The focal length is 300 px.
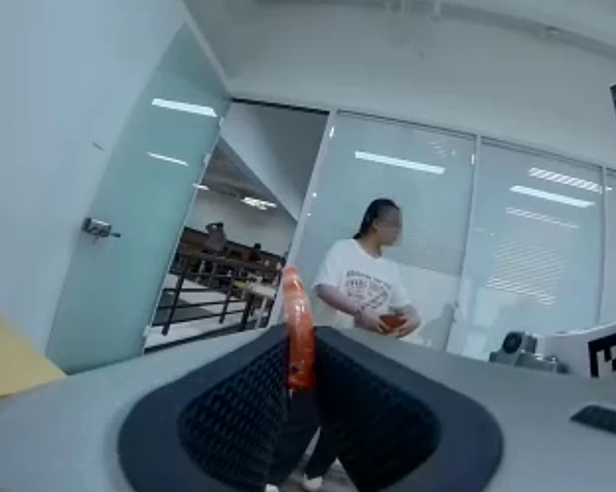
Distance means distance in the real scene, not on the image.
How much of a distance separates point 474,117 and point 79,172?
259.7 cm

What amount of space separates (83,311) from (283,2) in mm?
3056

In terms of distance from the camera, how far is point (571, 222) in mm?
1759

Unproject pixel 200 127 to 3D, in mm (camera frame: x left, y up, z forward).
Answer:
(820, 875, 2045)

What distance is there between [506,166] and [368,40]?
1.534 meters

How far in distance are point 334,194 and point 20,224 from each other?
183.0 centimetres

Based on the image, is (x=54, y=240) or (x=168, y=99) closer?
(x=54, y=240)

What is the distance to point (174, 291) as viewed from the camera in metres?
2.929

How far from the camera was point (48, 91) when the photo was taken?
94.6 centimetres

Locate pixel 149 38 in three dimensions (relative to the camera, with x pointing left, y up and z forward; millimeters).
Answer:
(944, 1175, 1337)

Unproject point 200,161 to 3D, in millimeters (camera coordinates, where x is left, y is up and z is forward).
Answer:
(844, 643, 2172)

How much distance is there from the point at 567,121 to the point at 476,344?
5.997 ft

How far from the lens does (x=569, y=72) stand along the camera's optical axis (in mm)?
1795

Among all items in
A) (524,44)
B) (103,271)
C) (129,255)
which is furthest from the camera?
(524,44)

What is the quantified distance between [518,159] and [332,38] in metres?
1.817

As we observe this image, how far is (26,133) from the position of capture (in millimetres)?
930

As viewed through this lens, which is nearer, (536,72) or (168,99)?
(168,99)

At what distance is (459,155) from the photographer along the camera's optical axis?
1.934 meters

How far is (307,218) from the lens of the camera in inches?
81.07

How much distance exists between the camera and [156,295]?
2.079 meters

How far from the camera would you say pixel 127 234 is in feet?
5.410

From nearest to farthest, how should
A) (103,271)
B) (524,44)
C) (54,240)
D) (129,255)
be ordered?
1. (54,240)
2. (103,271)
3. (129,255)
4. (524,44)
